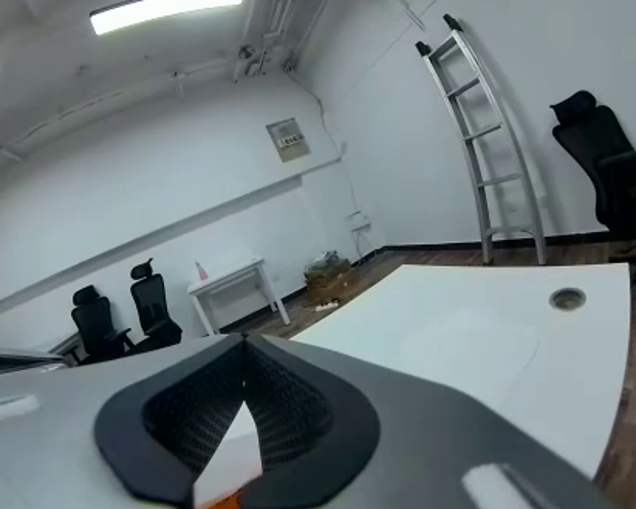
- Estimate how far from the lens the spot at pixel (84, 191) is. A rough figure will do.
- About 155 centimeters.
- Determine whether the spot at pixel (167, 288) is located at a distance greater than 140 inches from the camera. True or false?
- false
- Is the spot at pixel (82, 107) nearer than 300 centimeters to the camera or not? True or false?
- true
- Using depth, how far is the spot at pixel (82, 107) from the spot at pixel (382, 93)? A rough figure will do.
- I'd say 291 centimeters.
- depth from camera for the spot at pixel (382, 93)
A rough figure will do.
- Somewhere near 197 centimeters.
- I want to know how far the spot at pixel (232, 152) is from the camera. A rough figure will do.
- Maybe 226 centimeters.
